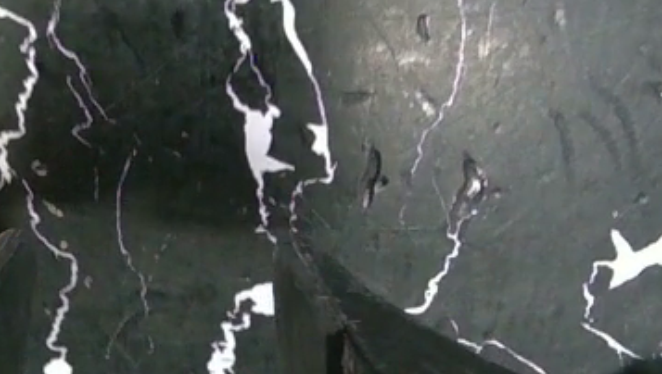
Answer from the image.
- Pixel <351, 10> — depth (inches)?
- approx. 6.3 inches
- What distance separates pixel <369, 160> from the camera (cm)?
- approx. 17.5 centimetres
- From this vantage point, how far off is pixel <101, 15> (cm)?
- approx. 15.5 centimetres
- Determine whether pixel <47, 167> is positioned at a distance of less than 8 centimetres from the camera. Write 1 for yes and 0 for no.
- 0
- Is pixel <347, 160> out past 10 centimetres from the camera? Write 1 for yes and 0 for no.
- 1
